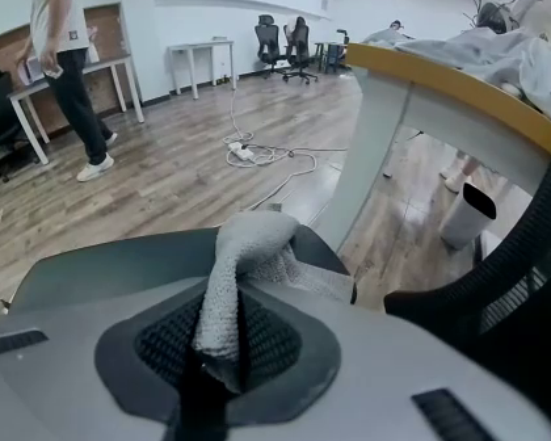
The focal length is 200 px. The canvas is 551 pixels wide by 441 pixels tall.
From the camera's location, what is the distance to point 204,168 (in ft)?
3.920

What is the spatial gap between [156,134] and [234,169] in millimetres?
956

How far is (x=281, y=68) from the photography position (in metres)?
3.513

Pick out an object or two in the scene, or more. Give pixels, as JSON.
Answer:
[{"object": "grey-white cloth", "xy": [231, 268]}]

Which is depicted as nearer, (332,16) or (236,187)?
(236,187)

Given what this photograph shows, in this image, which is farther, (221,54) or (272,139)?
(221,54)

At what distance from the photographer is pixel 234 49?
2.587 metres

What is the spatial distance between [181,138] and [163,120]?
1.931 ft

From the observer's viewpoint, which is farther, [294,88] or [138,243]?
[294,88]

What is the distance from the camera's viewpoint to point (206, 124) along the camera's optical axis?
5.428 feet

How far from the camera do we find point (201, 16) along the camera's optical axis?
1.781 m

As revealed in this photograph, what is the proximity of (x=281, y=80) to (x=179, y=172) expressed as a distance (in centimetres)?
307.3

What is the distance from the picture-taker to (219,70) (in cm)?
267.0

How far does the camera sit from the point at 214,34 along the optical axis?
2.135 m

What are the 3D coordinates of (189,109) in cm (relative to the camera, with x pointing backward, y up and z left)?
(-191.0, 128.5, 96.8)

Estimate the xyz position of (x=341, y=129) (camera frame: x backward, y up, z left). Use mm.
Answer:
(-1761, 828, -658)

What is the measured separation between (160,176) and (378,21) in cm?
580.2

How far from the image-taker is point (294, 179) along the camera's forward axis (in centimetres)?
120.0
